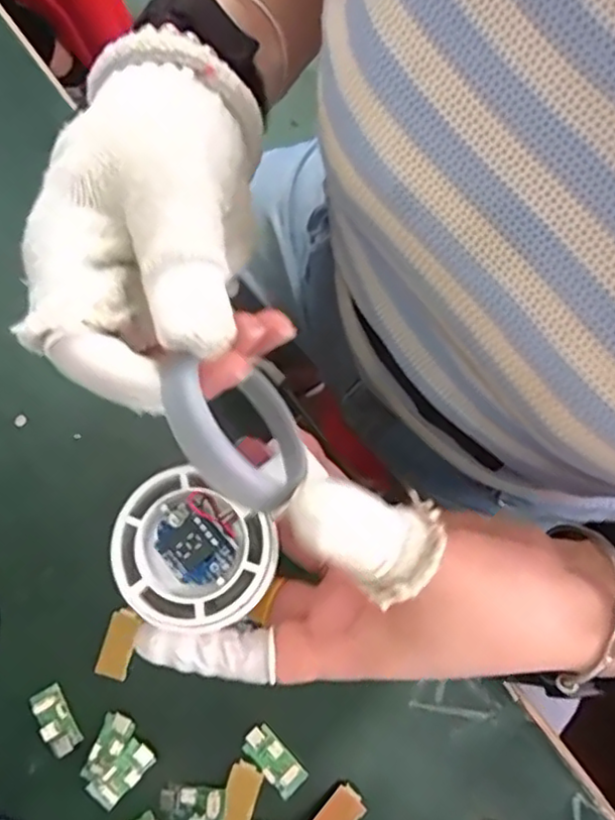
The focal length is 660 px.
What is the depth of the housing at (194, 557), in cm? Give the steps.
Edge pixels: (109, 552), (279, 552)
Actual size ≈ 6.0 cm
Size in pixels = 279 - 109 = 170 px
Depth = focal length * actual size / size in pixels = 660 * 6.0 / 170 = 23.3 cm
